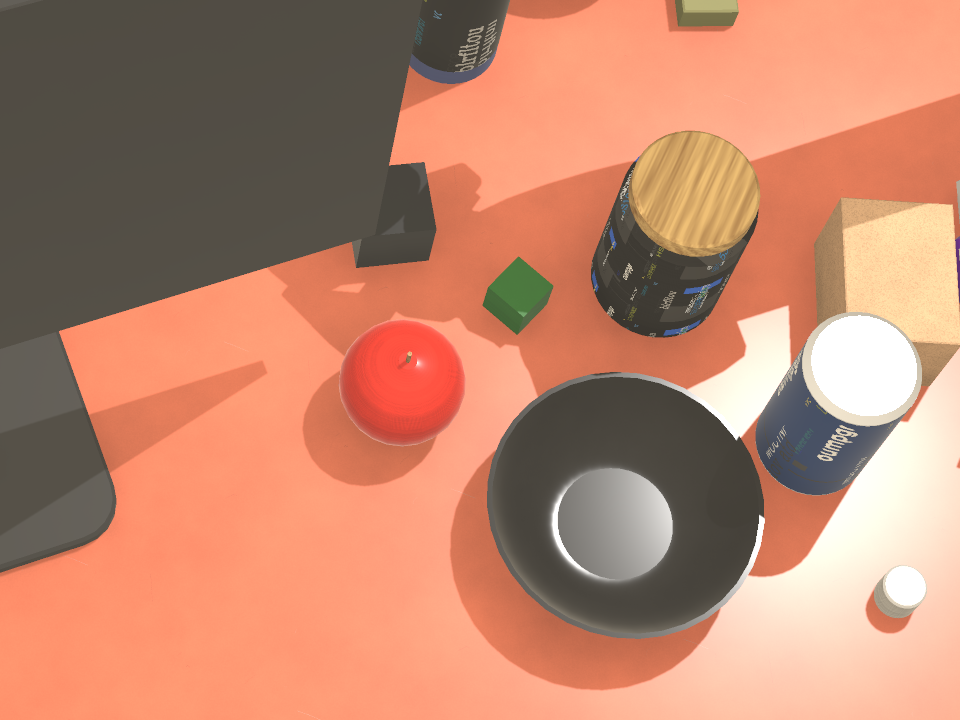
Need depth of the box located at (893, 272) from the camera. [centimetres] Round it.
146 cm.
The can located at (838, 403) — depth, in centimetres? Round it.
136 cm.
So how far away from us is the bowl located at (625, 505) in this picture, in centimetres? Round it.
145 cm.
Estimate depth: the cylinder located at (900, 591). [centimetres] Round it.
143 cm.
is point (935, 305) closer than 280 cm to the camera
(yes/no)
Yes.
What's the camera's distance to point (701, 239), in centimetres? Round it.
138 cm.
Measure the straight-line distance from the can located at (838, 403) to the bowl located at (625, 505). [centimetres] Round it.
15 cm.
